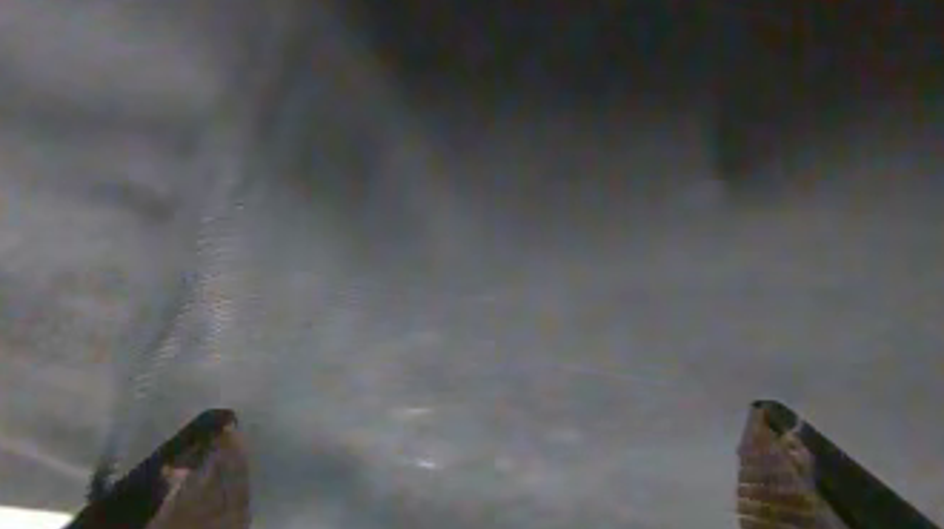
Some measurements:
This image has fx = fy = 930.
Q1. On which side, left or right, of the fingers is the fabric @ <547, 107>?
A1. right

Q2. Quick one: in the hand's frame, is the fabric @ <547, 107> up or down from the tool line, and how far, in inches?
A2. 0.3 up

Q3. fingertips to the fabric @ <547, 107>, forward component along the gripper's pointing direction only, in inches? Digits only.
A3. 3.3

